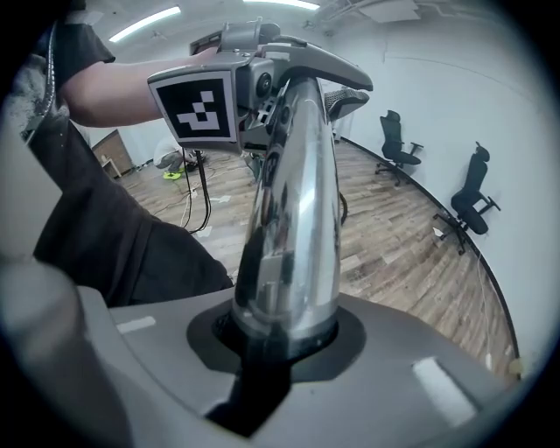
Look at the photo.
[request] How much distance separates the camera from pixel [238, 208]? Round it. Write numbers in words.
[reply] one hundred thirty-nine centimetres
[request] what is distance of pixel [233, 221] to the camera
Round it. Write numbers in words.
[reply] one hundred twenty-seven centimetres
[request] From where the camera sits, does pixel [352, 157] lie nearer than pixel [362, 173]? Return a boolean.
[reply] false
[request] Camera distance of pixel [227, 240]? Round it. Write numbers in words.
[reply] one hundred thirteen centimetres
